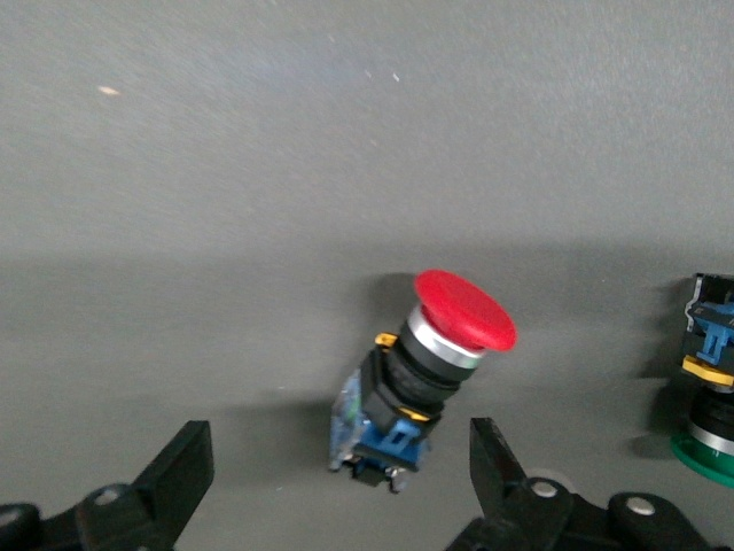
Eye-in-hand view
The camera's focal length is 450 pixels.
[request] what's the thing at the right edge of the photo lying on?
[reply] It's lying on a plain grey surface.
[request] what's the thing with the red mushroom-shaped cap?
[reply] It's a push button switch, the emergency-stop style.
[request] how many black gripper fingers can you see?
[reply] Two gripper fingers are visible.
[request] What's the camera depth reading for the red-capped button seen at column 426, row 378? Answer in centimeters.
[reply] Approximately 14.5 cm.
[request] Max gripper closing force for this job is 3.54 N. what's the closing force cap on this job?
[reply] The closing force is capped at 3.54 N.
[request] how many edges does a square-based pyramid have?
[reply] Eight edges
